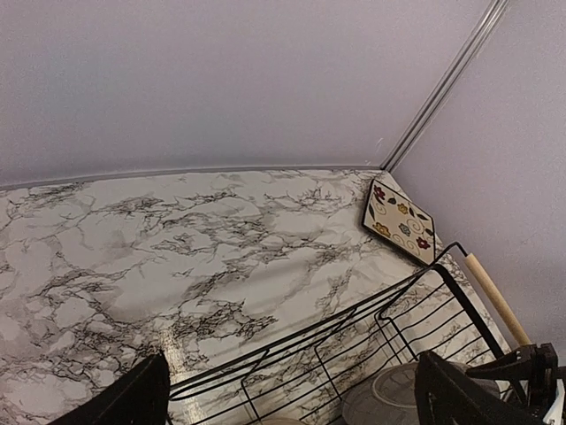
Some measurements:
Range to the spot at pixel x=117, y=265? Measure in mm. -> 380
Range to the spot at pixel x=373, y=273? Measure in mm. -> 570
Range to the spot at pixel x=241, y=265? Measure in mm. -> 468
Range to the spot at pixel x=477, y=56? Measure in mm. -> 616
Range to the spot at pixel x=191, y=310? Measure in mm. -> 386
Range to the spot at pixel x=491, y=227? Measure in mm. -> 662
